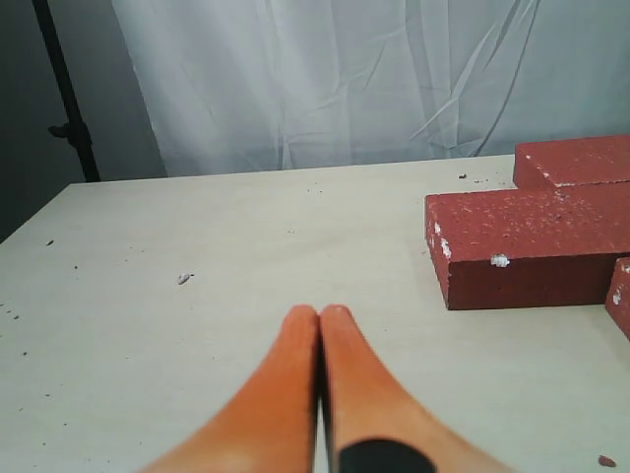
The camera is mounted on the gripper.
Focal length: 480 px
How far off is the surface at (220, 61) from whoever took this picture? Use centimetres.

68.7 centimetres

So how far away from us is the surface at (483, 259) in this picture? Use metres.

0.387 metres

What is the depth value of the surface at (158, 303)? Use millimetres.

460 millimetres

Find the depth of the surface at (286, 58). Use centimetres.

67.7 centimetres

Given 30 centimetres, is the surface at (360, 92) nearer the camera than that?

no

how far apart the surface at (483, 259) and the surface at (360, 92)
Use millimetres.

378 millimetres

